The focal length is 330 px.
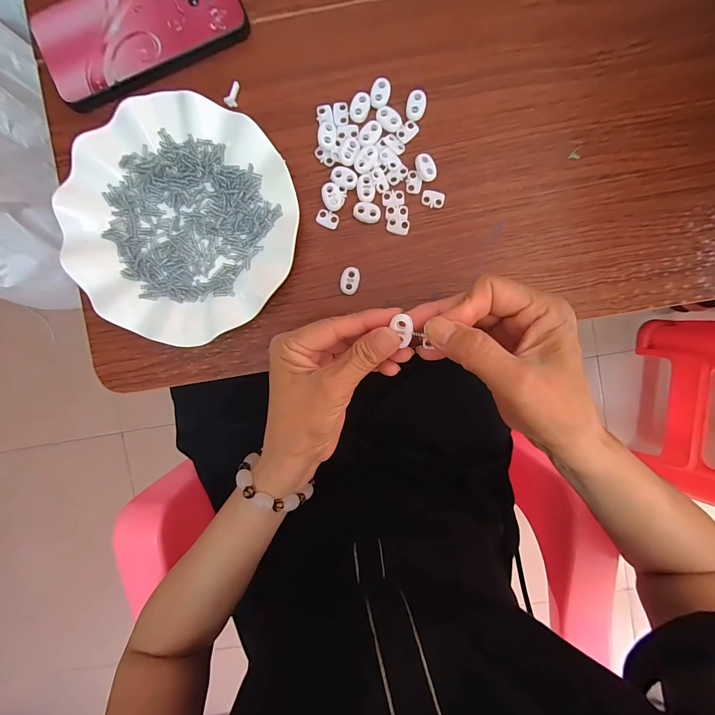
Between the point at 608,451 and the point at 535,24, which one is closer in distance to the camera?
the point at 608,451

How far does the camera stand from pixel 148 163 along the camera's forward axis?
0.880 ft

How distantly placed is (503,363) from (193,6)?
36.6 cm

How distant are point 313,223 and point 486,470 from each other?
33.5cm

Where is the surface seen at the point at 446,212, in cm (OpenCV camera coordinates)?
(7.5, -12.3, 27.6)

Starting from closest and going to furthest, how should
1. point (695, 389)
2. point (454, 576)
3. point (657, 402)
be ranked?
1. point (454, 576)
2. point (695, 389)
3. point (657, 402)

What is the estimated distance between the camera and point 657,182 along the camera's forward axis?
0.902ft

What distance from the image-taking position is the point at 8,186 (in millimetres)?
453

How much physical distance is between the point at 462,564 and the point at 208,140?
48.0 cm

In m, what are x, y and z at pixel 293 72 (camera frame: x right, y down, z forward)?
(-0.055, -0.245, 0.281)

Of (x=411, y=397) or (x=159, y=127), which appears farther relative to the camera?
(x=411, y=397)

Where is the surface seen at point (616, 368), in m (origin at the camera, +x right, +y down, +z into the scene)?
(0.627, 0.028, 0.792)

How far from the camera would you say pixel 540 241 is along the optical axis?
27.7 cm

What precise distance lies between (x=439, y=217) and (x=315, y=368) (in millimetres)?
169

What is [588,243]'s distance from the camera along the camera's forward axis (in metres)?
0.28

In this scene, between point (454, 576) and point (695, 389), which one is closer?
point (454, 576)

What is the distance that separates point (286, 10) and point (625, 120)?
0.982ft

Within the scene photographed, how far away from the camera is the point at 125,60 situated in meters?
0.27

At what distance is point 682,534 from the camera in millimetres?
241

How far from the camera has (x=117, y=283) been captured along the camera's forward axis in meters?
0.27

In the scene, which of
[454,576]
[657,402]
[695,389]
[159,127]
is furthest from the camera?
[657,402]

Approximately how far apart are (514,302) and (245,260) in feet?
0.69

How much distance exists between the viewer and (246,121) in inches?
9.91
